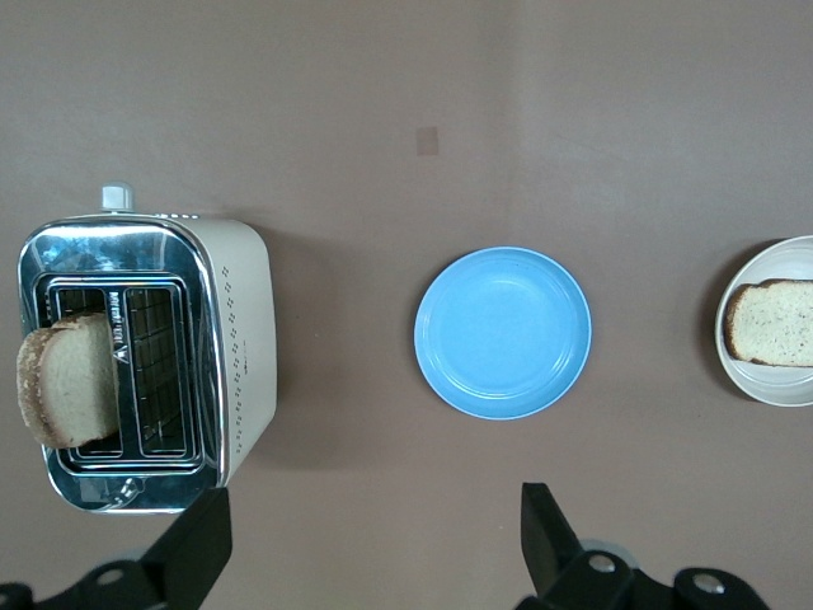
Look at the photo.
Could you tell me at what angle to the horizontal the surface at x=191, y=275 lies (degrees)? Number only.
7
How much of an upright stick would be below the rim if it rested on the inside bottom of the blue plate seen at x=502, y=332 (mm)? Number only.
15
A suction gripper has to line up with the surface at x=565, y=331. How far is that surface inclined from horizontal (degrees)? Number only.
15
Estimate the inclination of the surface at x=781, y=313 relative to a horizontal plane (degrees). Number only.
2
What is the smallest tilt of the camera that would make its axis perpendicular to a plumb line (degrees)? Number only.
81
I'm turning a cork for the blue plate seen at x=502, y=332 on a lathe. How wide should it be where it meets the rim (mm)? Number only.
185
